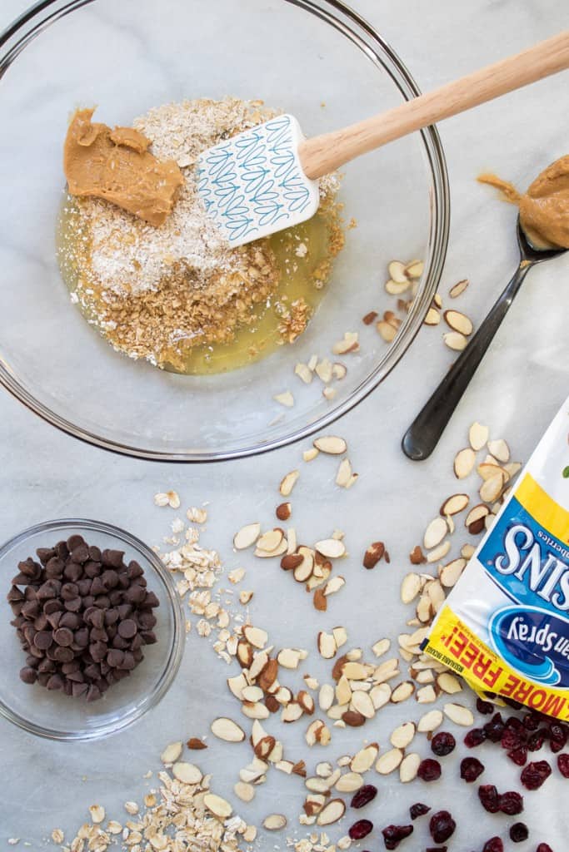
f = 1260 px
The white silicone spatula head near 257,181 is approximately 5.9 centimetres in width.
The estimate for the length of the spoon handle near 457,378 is 12.0 centimetres.
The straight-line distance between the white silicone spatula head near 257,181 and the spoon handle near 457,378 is 15.2 centimetres.
